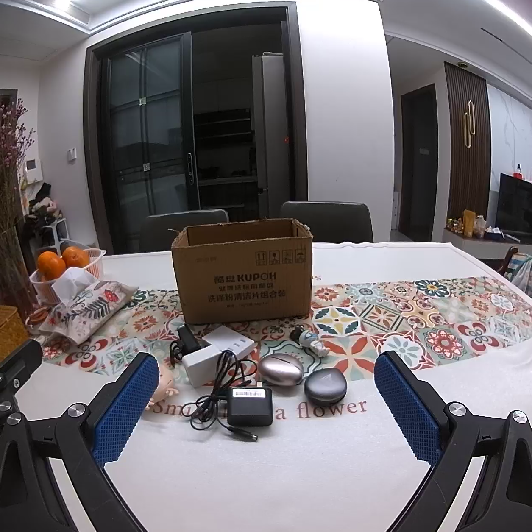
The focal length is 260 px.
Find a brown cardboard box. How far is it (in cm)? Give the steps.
Location: (245, 271)
Edge pixels: (175, 277), (312, 265)
Apparent span = √((312 - 175)² + (277 - 265)²) = 138 px
True span ≈ 22.6 cm
Depth = focal length · true span / apparent span = 260 · 22.6 / 138 = 42.6 cm
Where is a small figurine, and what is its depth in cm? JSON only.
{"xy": [310, 341], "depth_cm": 38.1}
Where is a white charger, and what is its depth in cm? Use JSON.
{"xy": [200, 364], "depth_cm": 32.0}
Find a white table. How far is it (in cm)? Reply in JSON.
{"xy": [304, 474], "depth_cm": 21.1}
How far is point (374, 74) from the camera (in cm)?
119.3
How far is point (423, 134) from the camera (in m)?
2.510
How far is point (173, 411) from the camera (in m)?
0.291
